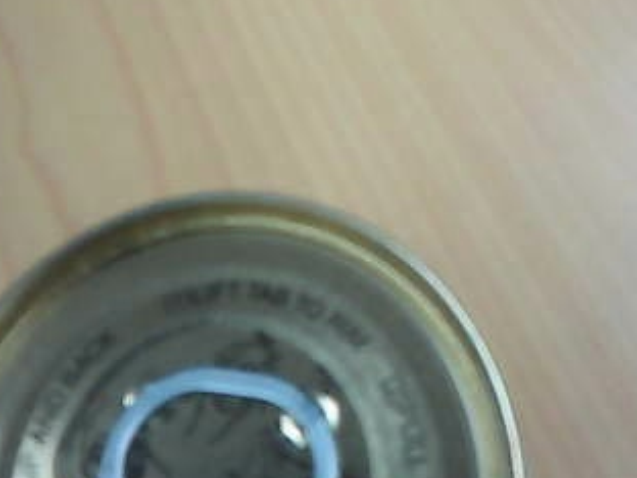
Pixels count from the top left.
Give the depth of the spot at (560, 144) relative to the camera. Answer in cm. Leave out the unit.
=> 19.1
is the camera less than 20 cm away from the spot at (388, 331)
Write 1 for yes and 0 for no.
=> 1
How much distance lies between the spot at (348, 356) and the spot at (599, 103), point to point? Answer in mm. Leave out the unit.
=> 122
